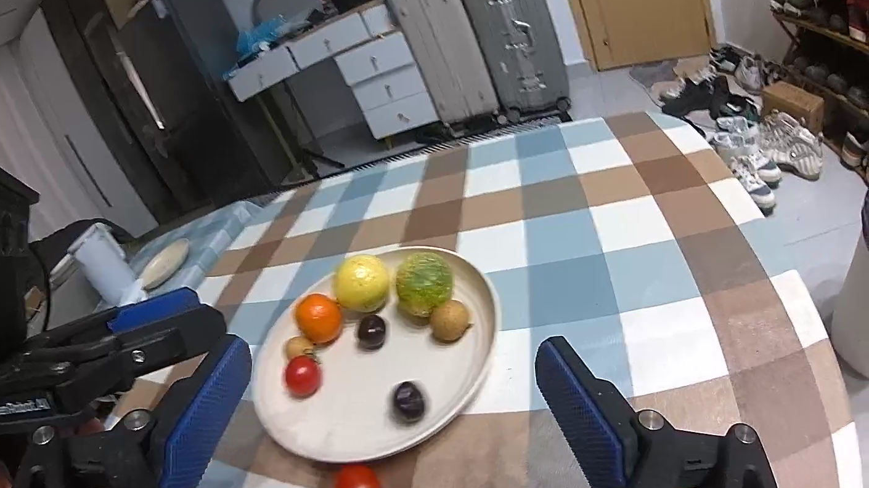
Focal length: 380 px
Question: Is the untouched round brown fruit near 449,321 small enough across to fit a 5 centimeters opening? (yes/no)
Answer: yes

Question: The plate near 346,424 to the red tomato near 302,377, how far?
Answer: around 4.9 centimeters

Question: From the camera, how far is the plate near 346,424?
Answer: around 24.1 centimeters

